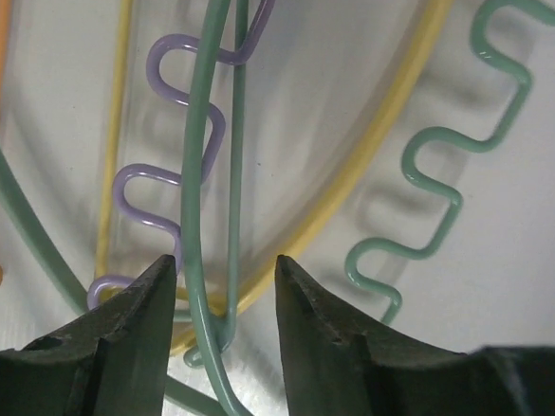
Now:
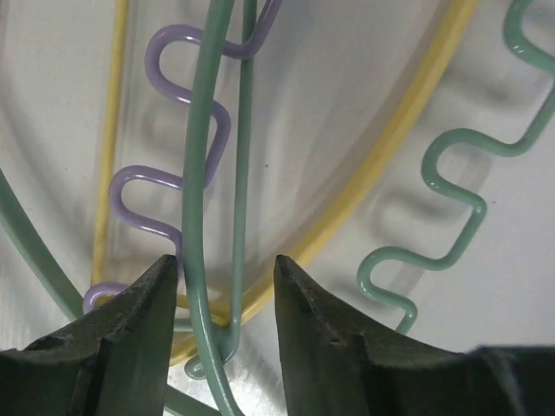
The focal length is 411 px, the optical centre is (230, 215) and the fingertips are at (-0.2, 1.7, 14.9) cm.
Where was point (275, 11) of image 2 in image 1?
[265, 21]
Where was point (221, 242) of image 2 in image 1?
[217, 237]
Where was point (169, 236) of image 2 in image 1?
[168, 230]
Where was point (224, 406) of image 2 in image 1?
[223, 398]
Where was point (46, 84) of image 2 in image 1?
[54, 90]
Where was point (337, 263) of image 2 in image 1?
[325, 254]
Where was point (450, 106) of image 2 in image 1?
[426, 107]
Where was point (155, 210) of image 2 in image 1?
[155, 205]
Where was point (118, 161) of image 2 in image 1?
[120, 160]
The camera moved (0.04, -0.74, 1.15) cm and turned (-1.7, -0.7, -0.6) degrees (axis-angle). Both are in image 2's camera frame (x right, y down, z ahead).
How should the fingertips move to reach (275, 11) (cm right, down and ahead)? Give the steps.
Same point in image 1: (265, 21)
Lens distortion: small
With the camera's turn undone = (265, 21) rotated by (1.7, 0.7, 0.6) degrees = (273, 6)
Parallax in y = 6 - 11 = -5 px, too small to triangulate
Depth by eye ≈ 14.0 cm
Right of the camera = (x - centre x) · depth / focal length = (275 - 230) · 14.0 / 411 = 1.5 cm
Down from the camera = (y - centre y) · depth / focal length = (11 - 215) · 14.0 / 411 = -6.9 cm
From the fingertips = (right, down, depth) - fingertips = (1.5, -6.9, 14.0) - (-0.2, 1.7, 14.9) = (1.7, -8.6, -0.9) cm
Between the fingers? no
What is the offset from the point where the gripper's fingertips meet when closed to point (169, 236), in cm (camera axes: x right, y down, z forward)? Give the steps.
Same point in image 1: (168, 230)
Lens distortion: small
With the camera's turn undone = (168, 230) rotated by (1.7, 0.7, 0.6) degrees = (173, 217)
Parallax in y = 217 - 236 = -19 px
Pixels from centre = 217 - 215 = 2 px
Depth = (focal length · move down - pixels from centre · move ahead) / parallax = (411 · (-0.74) - 2 · 1.15) / (-19) = (-304.14 - 2.3) / (-19) = -306.44 / (-19) = 16.1 cm
Right of the camera = (x - centre x) · depth / focal length = (169 - 230) · 16.1 / 411 = -2.4 cm
Down from the camera = (y - centre y) · depth / focal length = (236 - 215) · 16.1 / 411 = 0.8 cm
From the fingertips = (right, down, depth) - fingertips = (-2.4, 0.8, 16.1) - (-0.2, 1.7, 14.9) = (-2.2, -0.9, 1.2) cm
Between the fingers? maybe
